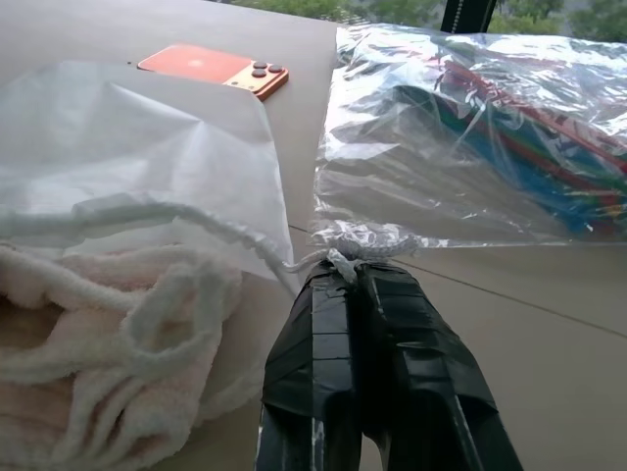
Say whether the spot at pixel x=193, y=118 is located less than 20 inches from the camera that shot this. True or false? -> True
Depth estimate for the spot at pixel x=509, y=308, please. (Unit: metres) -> Close to 0.213 metres.
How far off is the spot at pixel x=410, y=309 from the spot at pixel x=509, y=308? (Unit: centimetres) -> Close to 17.3 centimetres.
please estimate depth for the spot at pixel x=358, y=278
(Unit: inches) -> The spot at pixel x=358, y=278 sits about 3.2 inches away.
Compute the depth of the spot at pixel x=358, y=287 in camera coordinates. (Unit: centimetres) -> About 8.0 centimetres.
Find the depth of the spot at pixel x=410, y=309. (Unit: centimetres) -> Looks like 6.9 centimetres.
